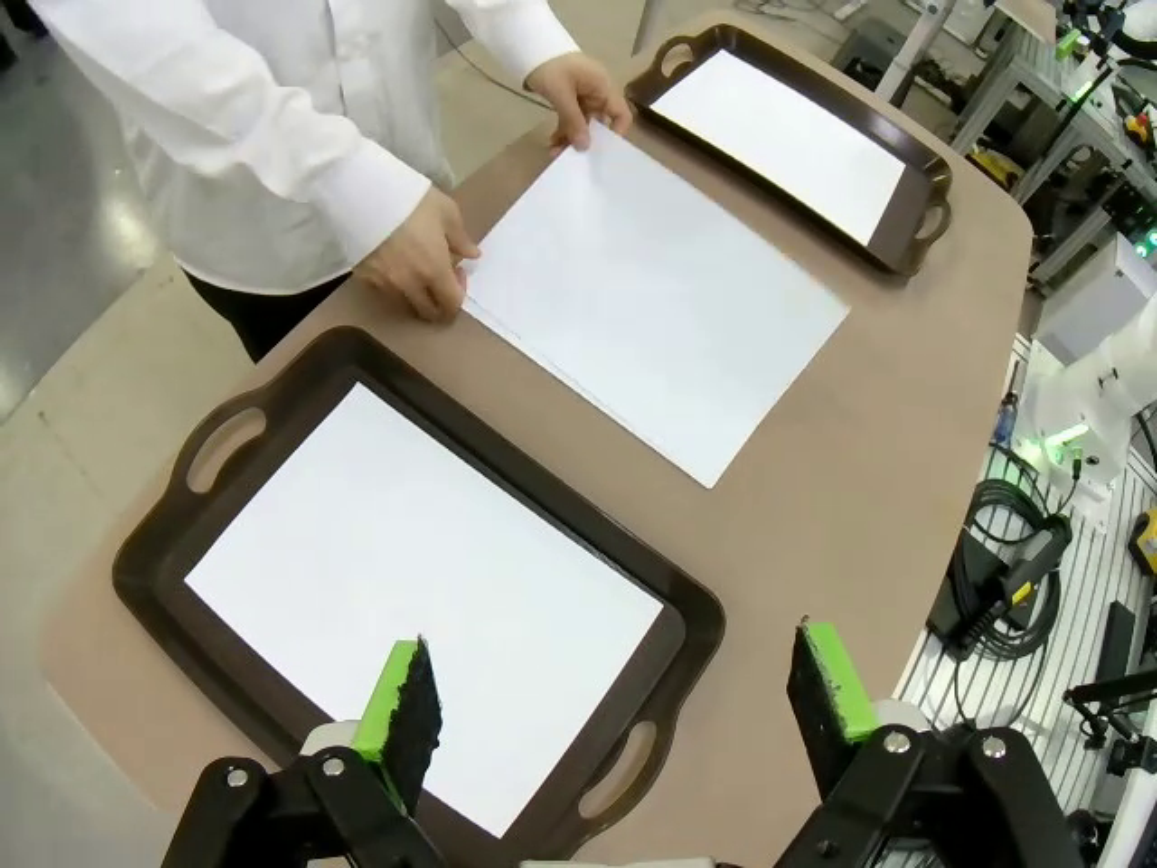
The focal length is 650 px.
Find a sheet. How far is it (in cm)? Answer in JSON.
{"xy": [617, 275], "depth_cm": 59.6}
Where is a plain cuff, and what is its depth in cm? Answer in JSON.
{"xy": [367, 194], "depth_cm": 43.6}
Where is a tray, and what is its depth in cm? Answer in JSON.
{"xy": [897, 248], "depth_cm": 68.0}
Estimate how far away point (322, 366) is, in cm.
50.2
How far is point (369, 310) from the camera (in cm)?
54.2
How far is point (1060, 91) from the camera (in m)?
1.417
